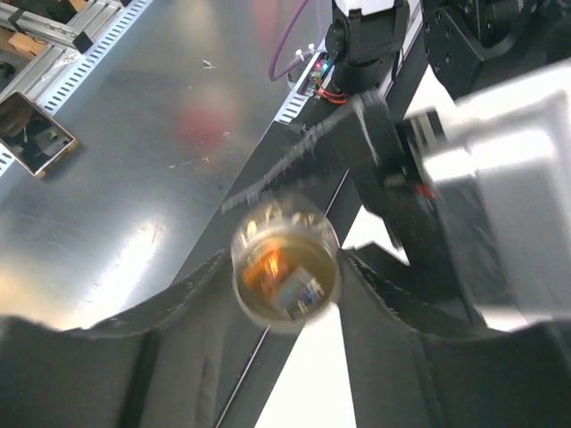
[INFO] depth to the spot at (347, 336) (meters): 0.122
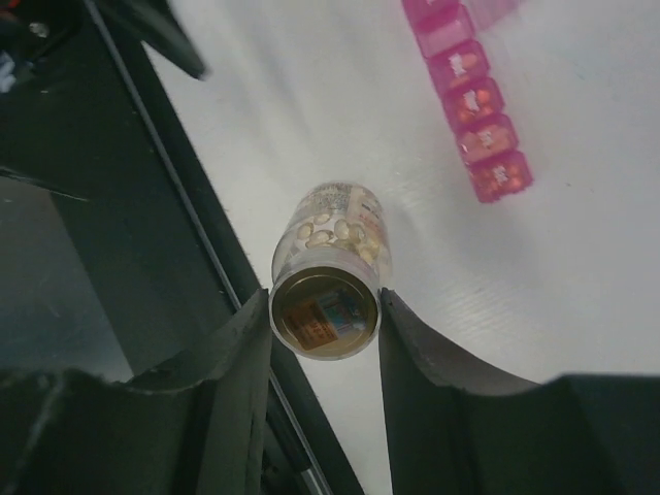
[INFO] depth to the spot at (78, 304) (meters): 0.411
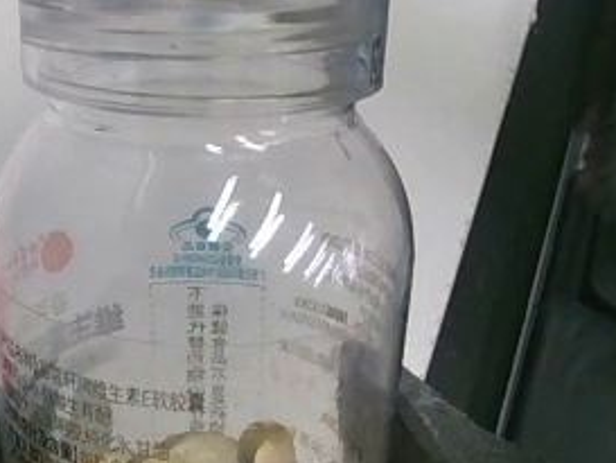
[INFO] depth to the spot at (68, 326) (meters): 0.087
